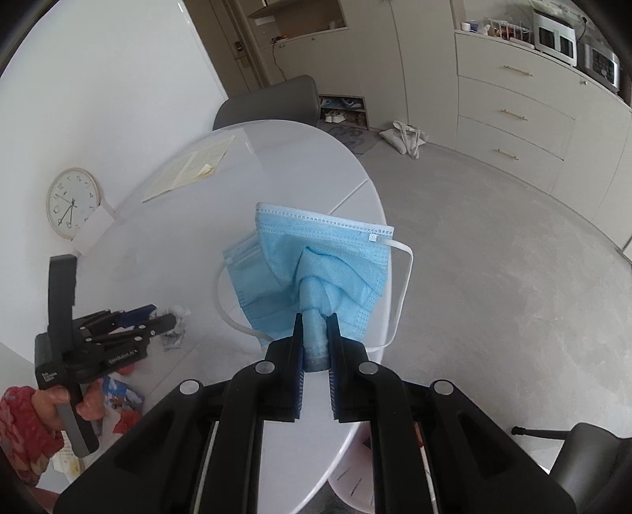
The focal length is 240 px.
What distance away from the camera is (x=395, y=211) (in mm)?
1306

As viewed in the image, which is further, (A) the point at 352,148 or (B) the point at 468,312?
(A) the point at 352,148

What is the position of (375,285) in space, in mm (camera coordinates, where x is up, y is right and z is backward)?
(-16, 39, -152)

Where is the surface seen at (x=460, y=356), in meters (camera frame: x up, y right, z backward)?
(-0.386, 0.584, -0.799)

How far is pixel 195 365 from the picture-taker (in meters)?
0.267

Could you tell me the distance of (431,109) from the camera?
1.324 meters

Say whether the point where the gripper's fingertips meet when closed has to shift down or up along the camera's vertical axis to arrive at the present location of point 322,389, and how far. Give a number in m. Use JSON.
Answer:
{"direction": "down", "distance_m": 0.092}

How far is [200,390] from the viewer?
0.215 ft

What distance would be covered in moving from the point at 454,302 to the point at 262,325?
1.023 metres

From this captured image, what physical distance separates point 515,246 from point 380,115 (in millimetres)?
1428

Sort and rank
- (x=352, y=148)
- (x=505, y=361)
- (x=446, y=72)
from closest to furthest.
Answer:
(x=505, y=361)
(x=446, y=72)
(x=352, y=148)

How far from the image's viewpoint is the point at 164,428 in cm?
4.9

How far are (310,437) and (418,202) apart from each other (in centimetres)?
136.2

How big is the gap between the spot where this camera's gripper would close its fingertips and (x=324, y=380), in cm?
12.8

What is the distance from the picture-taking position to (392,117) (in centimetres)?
162.7

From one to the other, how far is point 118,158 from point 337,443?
1.012 m

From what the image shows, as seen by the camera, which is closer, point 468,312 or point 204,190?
point 204,190

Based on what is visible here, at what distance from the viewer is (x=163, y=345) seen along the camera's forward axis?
0.974 feet

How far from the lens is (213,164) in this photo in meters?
0.579

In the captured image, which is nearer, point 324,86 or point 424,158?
point 424,158

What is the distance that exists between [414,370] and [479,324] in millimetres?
351

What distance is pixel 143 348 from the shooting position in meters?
0.168

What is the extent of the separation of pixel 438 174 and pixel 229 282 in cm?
153.5

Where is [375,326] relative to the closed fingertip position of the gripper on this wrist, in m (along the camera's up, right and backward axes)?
(-0.033, 0.061, -0.115)

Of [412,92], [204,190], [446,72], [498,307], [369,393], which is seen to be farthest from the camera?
[412,92]

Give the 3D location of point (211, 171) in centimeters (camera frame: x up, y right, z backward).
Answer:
(22.8, -26.6, -55.5)

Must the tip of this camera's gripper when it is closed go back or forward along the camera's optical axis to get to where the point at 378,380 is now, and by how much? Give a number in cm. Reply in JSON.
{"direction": "back", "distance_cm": 5.7}
